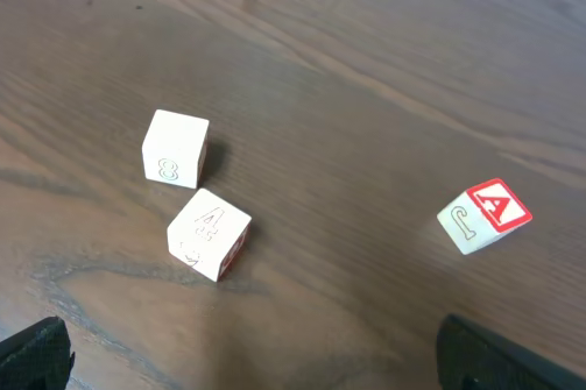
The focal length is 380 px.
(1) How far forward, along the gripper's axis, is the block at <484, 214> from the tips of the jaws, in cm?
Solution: 11.7
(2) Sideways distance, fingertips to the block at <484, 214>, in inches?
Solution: 5.2 to the right
